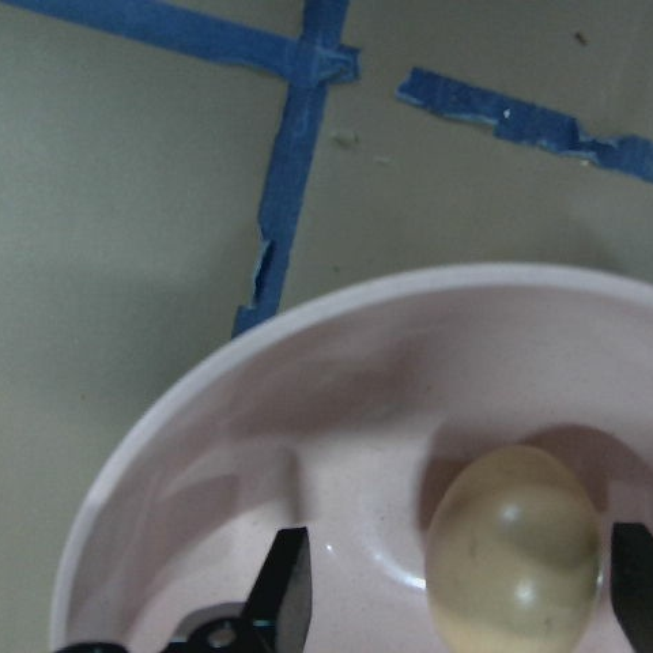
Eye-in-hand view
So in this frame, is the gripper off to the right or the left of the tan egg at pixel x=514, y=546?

left

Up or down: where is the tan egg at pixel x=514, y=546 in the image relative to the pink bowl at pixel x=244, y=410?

down

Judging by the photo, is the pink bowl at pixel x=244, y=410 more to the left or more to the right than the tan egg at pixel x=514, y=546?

left

